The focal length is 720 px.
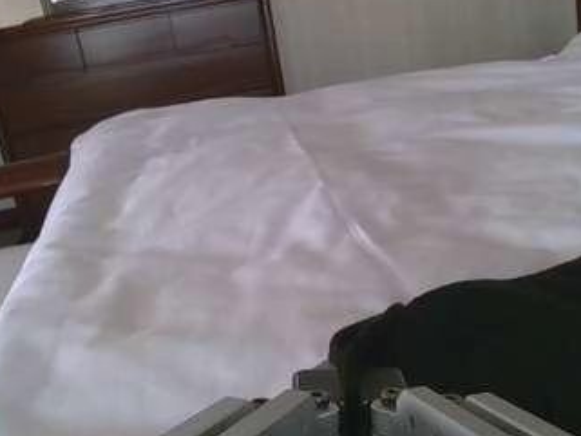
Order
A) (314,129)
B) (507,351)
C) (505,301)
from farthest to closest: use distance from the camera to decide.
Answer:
1. (314,129)
2. (505,301)
3. (507,351)

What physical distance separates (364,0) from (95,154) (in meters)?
2.469

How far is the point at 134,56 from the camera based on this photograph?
278.3cm

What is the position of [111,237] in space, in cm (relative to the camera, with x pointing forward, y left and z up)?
(69.7, 17.3, -1.9)

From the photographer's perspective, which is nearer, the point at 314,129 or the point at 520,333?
the point at 520,333

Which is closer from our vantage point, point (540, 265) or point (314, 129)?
point (540, 265)

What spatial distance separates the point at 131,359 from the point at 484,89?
0.784m

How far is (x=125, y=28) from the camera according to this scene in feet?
9.037

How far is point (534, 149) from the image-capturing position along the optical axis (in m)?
0.720

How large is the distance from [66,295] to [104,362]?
0.143 m

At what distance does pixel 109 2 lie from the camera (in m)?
3.136

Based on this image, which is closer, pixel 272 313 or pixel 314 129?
pixel 272 313

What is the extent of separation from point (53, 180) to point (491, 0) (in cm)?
267.7

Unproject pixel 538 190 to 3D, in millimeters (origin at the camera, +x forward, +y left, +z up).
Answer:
(586, -206, 23)

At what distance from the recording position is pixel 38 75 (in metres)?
2.746

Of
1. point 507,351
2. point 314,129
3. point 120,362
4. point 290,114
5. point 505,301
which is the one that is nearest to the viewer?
point 507,351

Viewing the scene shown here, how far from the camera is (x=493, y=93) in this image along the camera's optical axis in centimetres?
101.2

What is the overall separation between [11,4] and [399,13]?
174.8cm

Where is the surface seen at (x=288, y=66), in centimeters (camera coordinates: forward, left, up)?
(336.3, 0.6, 71.6)

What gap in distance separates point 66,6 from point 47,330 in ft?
9.622

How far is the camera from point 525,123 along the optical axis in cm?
81.1

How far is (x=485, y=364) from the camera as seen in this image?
1.045 ft

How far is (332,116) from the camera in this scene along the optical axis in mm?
1043
